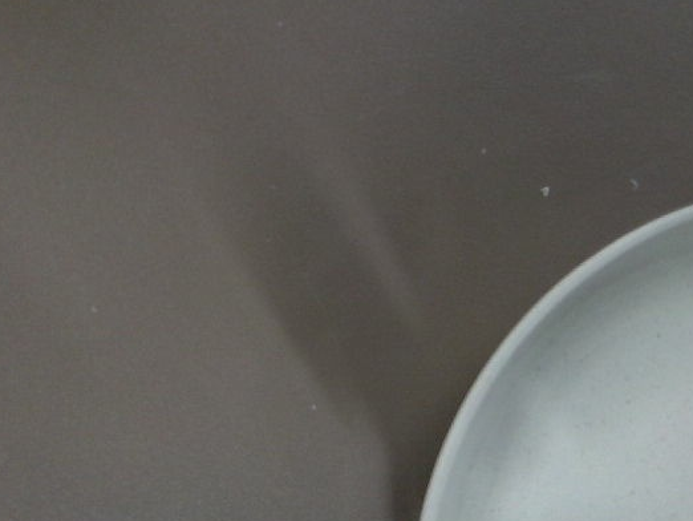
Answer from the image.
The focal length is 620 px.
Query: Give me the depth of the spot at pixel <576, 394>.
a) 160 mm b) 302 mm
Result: a) 160 mm
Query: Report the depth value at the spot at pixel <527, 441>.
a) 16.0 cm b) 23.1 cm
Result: a) 16.0 cm
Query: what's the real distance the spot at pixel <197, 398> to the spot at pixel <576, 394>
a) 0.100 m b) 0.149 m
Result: a) 0.100 m
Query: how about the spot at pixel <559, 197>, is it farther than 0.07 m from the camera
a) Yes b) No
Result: a) Yes
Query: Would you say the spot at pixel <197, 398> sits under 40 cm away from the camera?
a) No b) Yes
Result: b) Yes
